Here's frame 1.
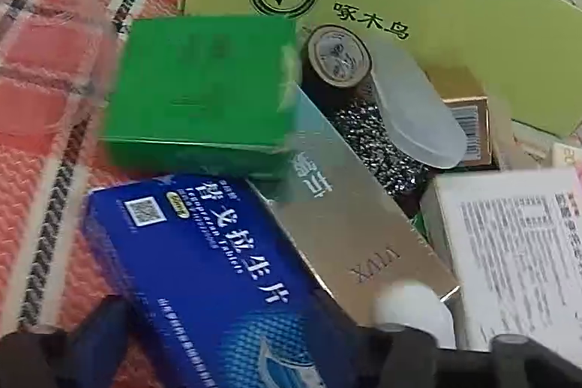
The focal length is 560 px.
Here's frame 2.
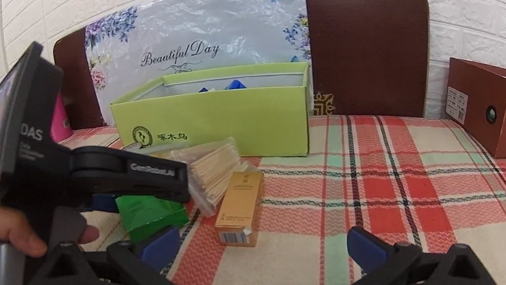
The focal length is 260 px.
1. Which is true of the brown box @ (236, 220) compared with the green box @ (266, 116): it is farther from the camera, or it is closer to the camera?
closer
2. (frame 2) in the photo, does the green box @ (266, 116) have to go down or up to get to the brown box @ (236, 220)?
down
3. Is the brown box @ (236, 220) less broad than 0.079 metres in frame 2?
yes
